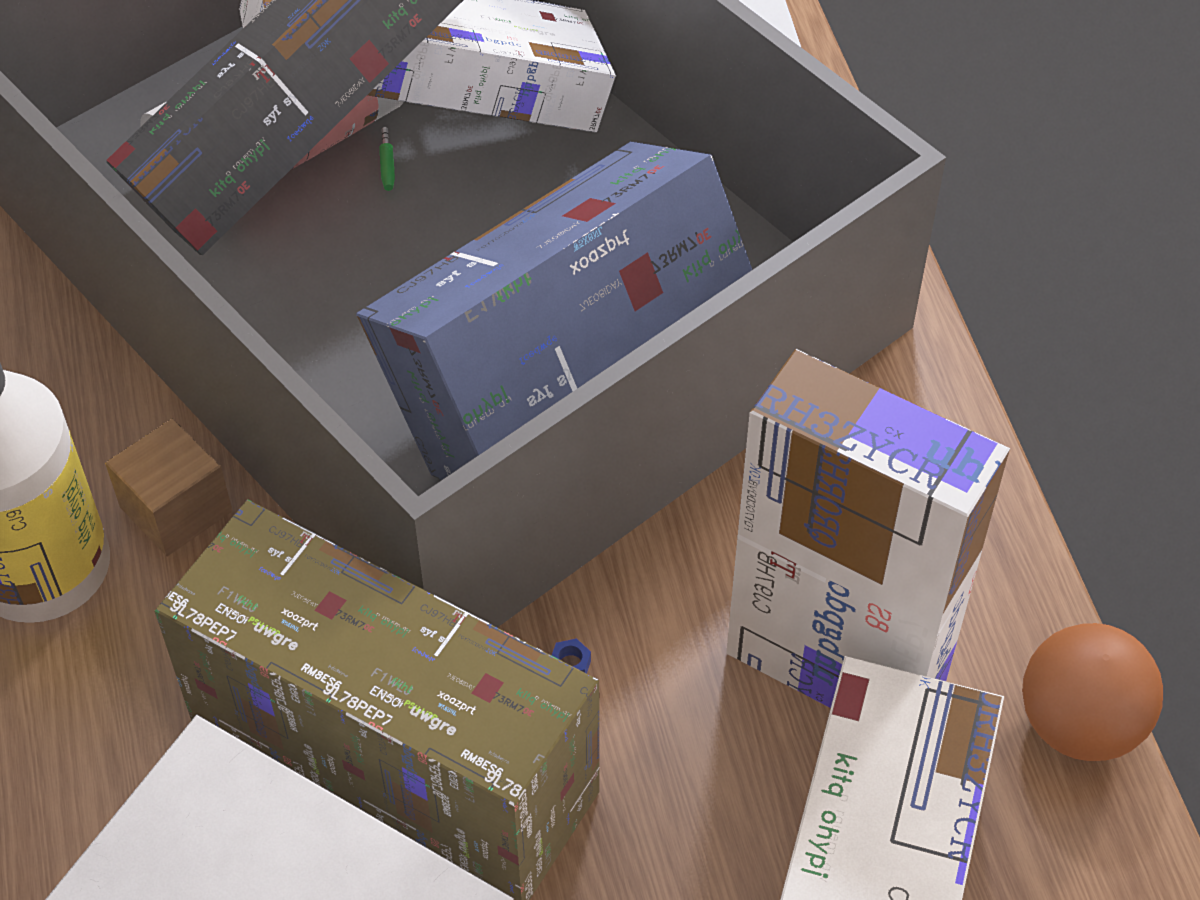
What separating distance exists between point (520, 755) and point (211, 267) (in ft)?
1.230

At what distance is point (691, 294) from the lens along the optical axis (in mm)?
941

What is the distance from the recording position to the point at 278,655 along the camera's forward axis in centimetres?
79.5

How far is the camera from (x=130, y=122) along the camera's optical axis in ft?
3.592

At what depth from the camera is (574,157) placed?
42.50 inches

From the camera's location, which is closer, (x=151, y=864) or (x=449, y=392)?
(x=151, y=864)

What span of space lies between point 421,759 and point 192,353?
25.1 centimetres

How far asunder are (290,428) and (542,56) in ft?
0.799

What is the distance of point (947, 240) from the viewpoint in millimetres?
2167

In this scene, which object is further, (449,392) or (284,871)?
(449,392)

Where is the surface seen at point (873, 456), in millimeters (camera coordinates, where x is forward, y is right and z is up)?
(750, 100, -2)

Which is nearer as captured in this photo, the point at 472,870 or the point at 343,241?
the point at 472,870

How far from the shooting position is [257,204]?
1.060 metres

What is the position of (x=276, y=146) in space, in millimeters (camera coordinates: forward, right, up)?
(932, -147, 138)

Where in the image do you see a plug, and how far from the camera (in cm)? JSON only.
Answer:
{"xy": [387, 161], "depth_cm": 106.8}

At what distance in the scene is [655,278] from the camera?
0.928 metres

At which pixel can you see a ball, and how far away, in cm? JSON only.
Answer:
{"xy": [1092, 692], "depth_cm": 83.5}

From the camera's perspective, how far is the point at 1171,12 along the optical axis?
2374 mm

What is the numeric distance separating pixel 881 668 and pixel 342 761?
0.716 feet
